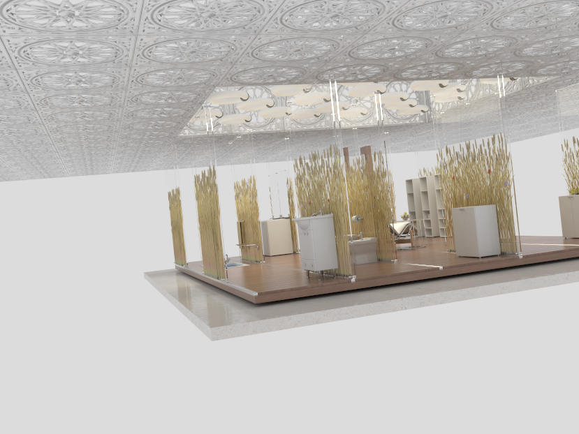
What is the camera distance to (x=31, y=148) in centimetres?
1297

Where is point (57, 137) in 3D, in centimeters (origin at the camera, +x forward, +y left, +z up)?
(1178, 438, 151)

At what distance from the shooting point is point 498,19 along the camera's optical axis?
22.2 ft

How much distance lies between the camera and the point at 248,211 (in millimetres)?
12434

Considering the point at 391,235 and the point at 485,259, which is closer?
the point at 485,259

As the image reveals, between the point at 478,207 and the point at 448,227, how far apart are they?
137 centimetres

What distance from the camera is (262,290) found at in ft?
24.6

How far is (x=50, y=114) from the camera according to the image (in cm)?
956

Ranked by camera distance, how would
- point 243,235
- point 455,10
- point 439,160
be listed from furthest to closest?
point 243,235, point 439,160, point 455,10

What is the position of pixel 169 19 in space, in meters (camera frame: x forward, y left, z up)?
(5.78, 1.12, 1.85)

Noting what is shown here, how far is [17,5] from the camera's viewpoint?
507 cm

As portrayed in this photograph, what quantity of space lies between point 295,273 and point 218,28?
4.21m

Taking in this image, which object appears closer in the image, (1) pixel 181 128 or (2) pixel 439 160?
(2) pixel 439 160

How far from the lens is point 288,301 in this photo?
748 cm

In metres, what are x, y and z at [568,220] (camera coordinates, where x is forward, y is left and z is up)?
(10.37, -4.72, -0.07)

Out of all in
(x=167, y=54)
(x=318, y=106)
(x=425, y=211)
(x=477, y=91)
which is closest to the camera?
(x=167, y=54)

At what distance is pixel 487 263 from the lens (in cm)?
821

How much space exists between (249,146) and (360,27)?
5.59 metres

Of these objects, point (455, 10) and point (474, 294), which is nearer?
point (455, 10)

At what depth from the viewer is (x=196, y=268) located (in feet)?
40.5

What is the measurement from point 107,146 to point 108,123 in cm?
285

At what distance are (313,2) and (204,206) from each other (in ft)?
16.0

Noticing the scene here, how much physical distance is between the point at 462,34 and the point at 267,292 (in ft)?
12.6
